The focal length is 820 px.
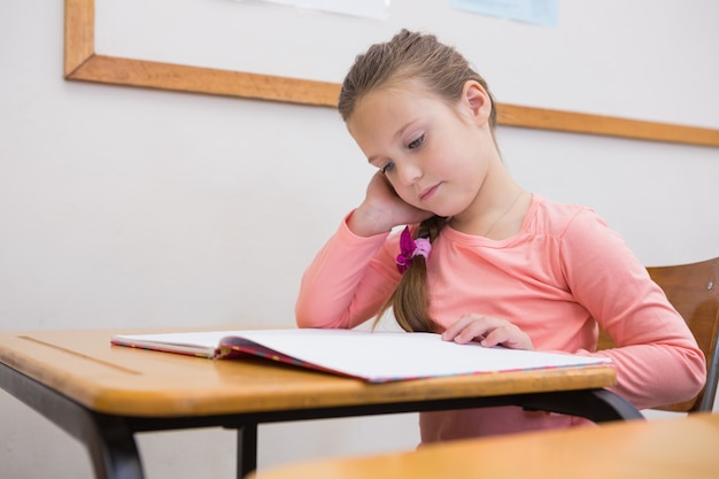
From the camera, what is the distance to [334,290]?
1.20 meters

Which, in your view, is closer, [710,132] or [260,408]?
[260,408]

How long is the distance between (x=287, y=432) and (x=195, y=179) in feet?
1.66

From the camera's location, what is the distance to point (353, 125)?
1.13m

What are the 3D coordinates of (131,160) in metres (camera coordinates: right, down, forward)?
(-0.39, -0.14, 1.41)

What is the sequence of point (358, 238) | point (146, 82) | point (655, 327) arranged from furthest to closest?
point (146, 82) → point (358, 238) → point (655, 327)

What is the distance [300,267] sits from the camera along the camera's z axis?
5.10ft

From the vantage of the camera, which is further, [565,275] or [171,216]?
[171,216]

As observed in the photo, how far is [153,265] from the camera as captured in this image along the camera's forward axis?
4.70ft

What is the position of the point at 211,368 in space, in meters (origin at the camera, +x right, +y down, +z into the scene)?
(-0.12, 0.11, 0.68)

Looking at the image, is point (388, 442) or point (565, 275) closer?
point (565, 275)

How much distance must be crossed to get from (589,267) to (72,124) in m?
0.87

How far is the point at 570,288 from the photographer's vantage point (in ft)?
3.43

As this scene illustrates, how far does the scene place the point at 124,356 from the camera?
2.55 ft

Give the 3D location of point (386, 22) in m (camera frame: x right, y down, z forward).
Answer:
(0.05, -0.43, 1.61)

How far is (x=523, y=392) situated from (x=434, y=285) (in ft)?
1.61

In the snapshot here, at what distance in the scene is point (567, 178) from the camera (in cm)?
180

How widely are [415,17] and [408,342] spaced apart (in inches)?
38.1

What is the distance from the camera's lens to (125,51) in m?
1.39

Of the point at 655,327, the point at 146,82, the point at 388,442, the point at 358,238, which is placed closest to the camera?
the point at 655,327

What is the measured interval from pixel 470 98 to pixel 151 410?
2.54 ft

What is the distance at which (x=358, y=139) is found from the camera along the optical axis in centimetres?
112

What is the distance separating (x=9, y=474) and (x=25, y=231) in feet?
1.32
